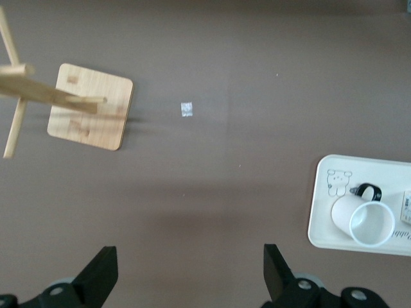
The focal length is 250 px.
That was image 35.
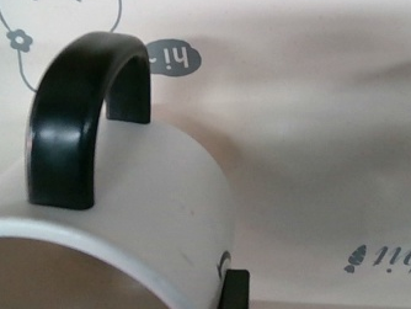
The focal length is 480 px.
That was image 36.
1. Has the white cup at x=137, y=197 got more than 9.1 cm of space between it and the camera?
yes
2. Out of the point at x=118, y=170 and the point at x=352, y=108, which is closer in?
the point at x=118, y=170
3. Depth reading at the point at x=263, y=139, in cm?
21.3 cm
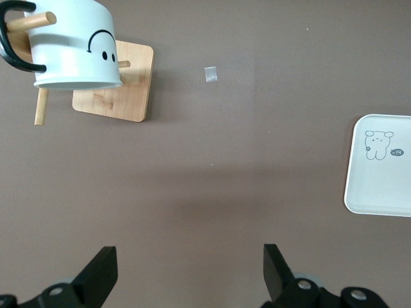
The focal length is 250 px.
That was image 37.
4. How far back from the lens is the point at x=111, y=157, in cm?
56.1 cm
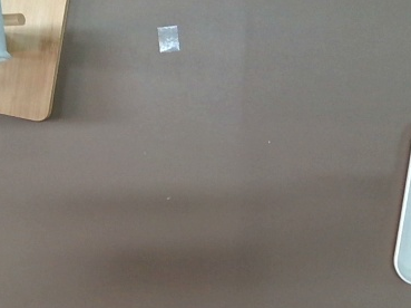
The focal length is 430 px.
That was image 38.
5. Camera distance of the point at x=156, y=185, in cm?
54.1 cm
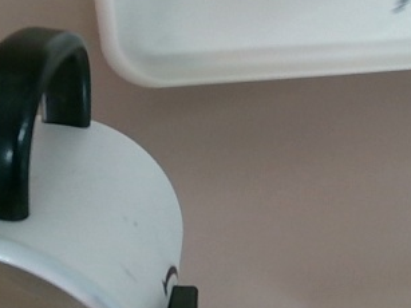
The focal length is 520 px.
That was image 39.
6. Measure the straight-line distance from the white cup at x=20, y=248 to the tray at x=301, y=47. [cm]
27.5 cm
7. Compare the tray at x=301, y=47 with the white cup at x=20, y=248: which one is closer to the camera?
the white cup
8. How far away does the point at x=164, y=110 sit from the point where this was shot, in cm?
36.5 cm
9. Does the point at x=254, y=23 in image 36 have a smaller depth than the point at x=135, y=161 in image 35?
yes
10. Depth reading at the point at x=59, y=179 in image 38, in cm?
53.2 cm
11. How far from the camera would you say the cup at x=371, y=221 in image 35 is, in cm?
56.9 cm
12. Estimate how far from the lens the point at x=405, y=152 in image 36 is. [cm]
20.9 cm
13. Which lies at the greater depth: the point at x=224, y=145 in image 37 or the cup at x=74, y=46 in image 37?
the point at x=224, y=145 in image 37
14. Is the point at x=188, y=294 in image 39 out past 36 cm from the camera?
no
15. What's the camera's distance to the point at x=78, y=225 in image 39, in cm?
12.3 cm
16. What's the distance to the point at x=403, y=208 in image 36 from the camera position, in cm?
22.0 cm
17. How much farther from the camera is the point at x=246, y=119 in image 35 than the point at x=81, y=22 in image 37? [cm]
31.1 cm
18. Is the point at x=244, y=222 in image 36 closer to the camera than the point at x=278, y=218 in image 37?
yes
